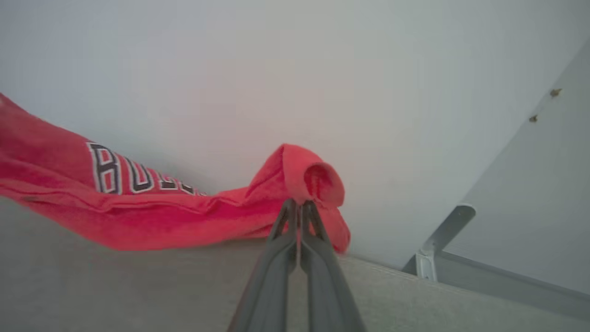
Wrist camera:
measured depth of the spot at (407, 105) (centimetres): 26
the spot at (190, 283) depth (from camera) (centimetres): 20
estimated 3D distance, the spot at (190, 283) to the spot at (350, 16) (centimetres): 29
